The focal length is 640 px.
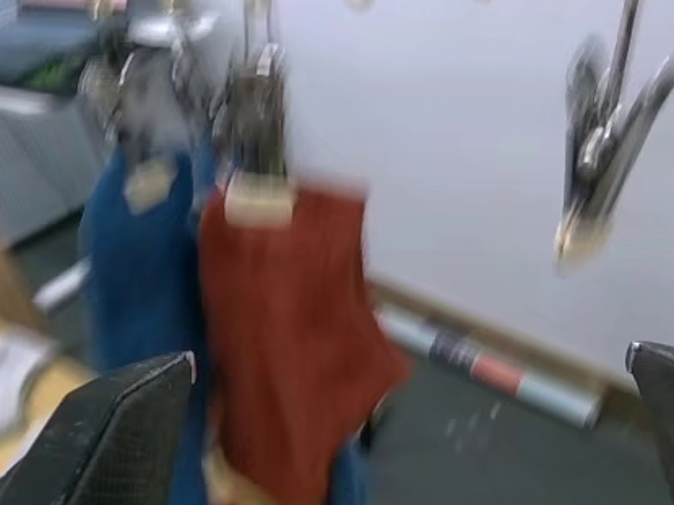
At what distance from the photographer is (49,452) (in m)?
0.069

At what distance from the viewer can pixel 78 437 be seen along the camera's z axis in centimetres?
7.0

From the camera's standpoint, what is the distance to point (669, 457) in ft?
0.289

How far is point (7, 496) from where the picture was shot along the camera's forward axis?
64mm

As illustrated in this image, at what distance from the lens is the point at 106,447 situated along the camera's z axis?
0.227ft
